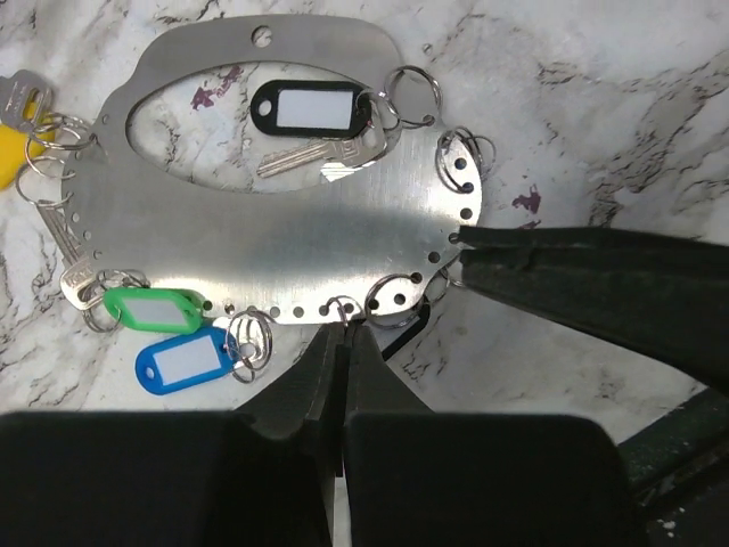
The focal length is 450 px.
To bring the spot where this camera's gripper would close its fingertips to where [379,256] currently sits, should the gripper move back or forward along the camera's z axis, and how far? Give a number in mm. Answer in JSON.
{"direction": "forward", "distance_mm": 20}

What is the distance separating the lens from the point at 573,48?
15.8cm

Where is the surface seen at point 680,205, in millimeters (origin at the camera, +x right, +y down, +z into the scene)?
(111, -26, 157)

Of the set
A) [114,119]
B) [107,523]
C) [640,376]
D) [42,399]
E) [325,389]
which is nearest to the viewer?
[107,523]

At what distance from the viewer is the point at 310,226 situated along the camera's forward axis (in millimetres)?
173

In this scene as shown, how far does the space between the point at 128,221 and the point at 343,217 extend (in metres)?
0.09

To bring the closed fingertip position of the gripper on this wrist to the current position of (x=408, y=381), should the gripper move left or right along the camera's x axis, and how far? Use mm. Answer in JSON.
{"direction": "right", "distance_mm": 23}

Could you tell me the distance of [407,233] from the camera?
0.17 m

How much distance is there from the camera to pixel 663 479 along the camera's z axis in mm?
167

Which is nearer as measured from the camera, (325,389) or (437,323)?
(325,389)

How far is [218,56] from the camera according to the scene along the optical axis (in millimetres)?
178

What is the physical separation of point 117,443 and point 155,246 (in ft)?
0.56

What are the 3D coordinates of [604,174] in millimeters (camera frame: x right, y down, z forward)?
(85, -38, 160)

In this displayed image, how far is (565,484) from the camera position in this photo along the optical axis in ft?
0.10

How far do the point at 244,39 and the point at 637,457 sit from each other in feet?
0.73

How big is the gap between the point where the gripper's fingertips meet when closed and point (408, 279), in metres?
0.03

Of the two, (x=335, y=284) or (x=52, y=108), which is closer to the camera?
(x=335, y=284)

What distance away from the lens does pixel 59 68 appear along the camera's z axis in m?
0.19

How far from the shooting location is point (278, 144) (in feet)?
0.58

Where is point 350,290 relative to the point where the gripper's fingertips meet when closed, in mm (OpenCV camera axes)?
(0, -15, 23)

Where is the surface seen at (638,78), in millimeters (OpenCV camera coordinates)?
(95, -71, 155)

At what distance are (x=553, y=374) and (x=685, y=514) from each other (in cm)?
7.2

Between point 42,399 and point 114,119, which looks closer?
point 114,119

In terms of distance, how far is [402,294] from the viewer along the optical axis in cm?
17.1

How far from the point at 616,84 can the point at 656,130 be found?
0.070 feet

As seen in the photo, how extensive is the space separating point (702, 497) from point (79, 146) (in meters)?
0.29

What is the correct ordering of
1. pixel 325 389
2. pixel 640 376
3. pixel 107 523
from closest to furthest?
pixel 107 523 → pixel 325 389 → pixel 640 376
